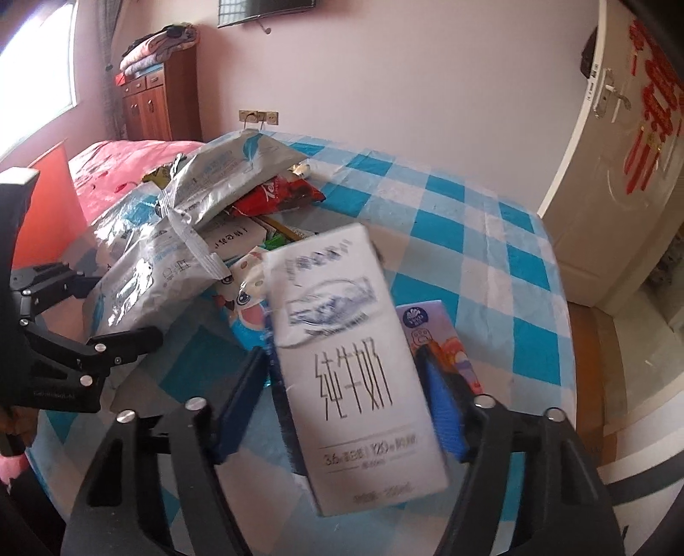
**Question:** What is the depth value of the spot at pixel x=307, y=352 in millimeters?
**Answer:** 103 millimeters.

**Question:** How far off is the spot at pixel x=342, y=96 from whoever took this picture in millimeters?
**Answer:** 1160 millimeters.

**Question:** depth from camera for the spot at pixel x=228, y=111
Report lengths in millimeters.
**Answer:** 1461 millimeters.

**Question:** Is distance camera to the spot at pixel x=411, y=86 smaller than 2000 millimeters?
**Answer:** Yes.

**Question:** For my depth test, please say which of the spot at pixel x=230, y=494 and the spot at pixel x=311, y=163 is the farther object.
**Answer:** The spot at pixel x=311, y=163.

**Question:** How far is the spot at pixel x=336, y=208 from where the picture was taken in millimeters?
**Answer:** 271 millimeters.

